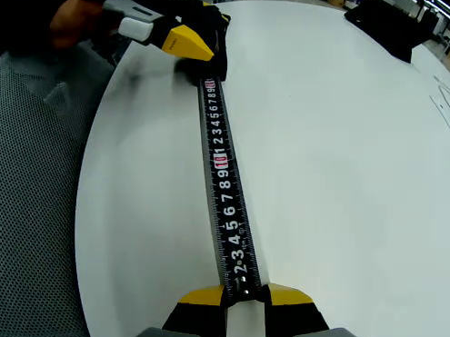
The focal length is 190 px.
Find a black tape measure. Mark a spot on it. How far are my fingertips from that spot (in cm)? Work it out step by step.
Where the fingertips would meet: pixel (246, 283), depth ≈ 12.5 cm
Black tape measure: pixel (229, 221), depth ≈ 13.1 cm
Ahead = object depth - fingertip depth = 13.1 - 12.5 = 0.6 cm
Right of the fingertips ≈ -1.2 cm
Down from the fingertips ≈ -4.4 cm
Distance = sqrt(ahead^2 + right^2 + down^2) = sqrt(0.6^2 + (-1.2)^2 + (-4.4)^2) = 4.6 cm
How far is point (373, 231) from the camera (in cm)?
13.3
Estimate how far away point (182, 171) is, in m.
0.155
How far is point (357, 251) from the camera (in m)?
0.129
